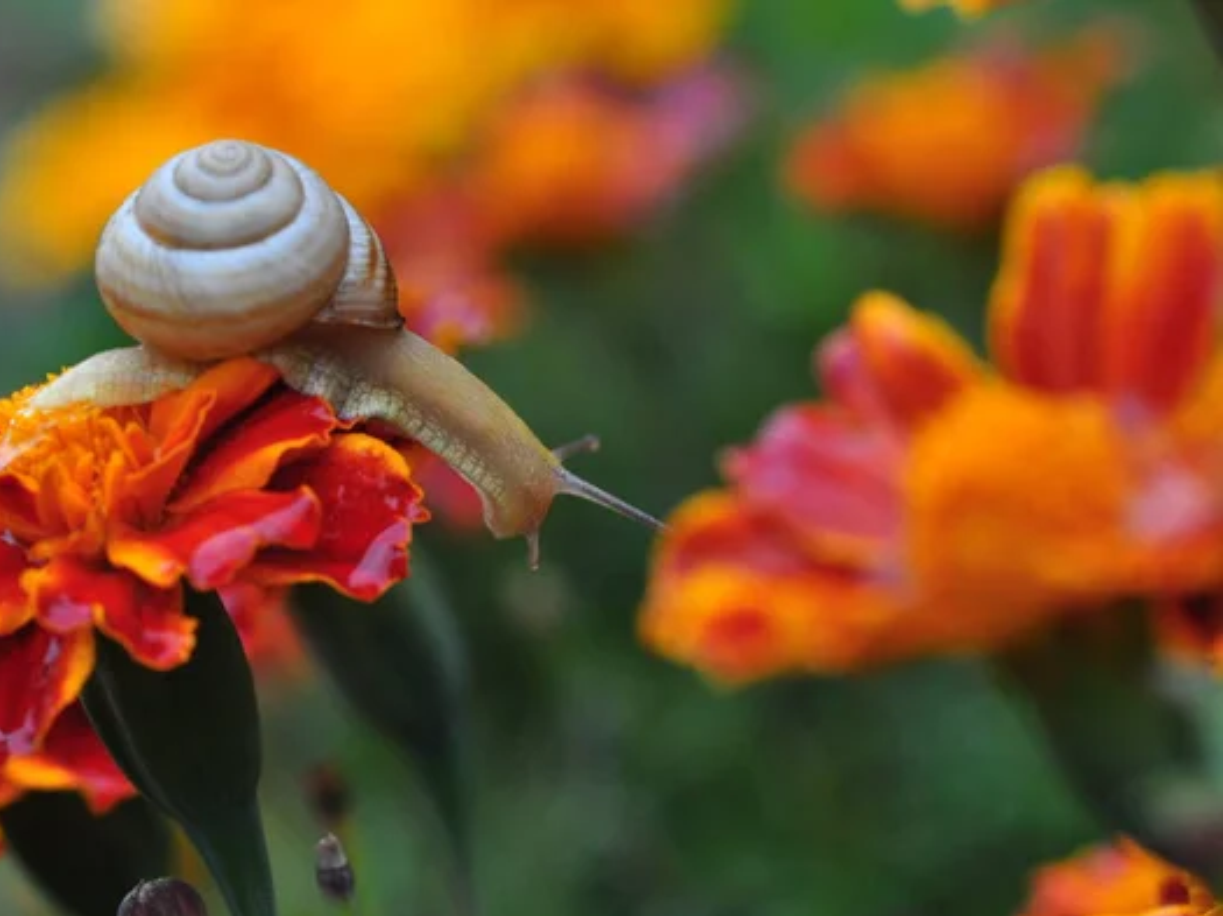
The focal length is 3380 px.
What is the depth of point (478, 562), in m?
0.421
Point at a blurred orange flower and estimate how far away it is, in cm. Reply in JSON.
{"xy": [956, 131], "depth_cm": 41.8}
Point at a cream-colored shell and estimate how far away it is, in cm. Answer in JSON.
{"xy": [238, 255], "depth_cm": 23.2}
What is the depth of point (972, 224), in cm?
41.9
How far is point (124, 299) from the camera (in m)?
0.235
